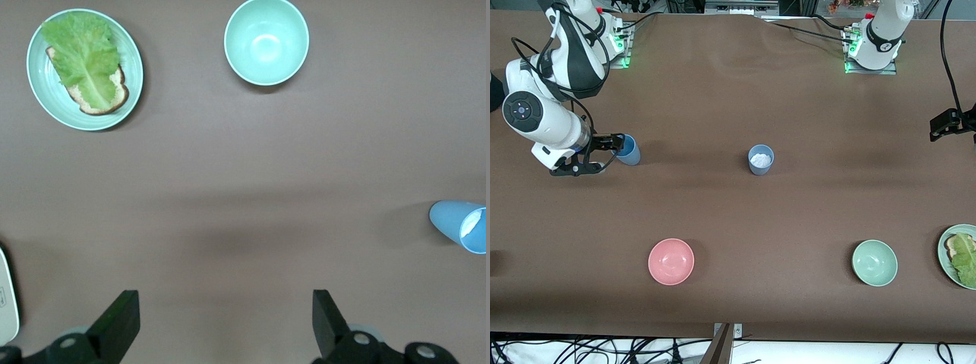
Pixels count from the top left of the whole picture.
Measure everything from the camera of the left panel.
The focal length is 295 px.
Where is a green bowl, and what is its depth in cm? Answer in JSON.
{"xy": [266, 41], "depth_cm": 50.3}
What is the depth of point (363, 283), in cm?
59.3
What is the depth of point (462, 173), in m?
0.551
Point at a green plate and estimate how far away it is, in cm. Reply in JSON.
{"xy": [131, 91], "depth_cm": 52.0}
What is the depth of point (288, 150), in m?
0.545
